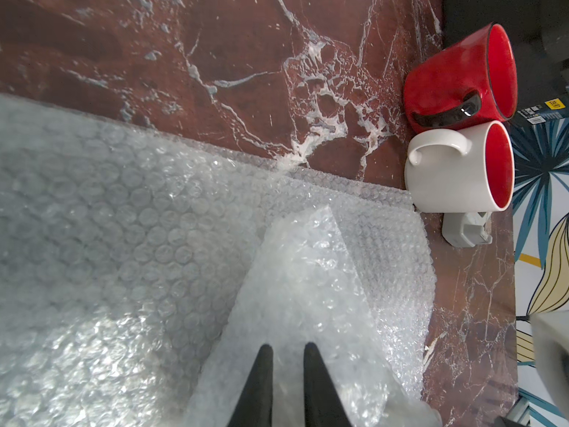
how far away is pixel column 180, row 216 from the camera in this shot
approximately 15.6 centimeters
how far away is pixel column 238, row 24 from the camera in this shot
approximately 18.2 centimeters
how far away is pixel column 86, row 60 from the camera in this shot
approximately 13.3 centimeters
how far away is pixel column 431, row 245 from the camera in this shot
approximately 32.5 centimeters
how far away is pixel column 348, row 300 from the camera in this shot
approximately 11.5 centimeters
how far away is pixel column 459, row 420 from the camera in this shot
approximately 35.8 centimeters
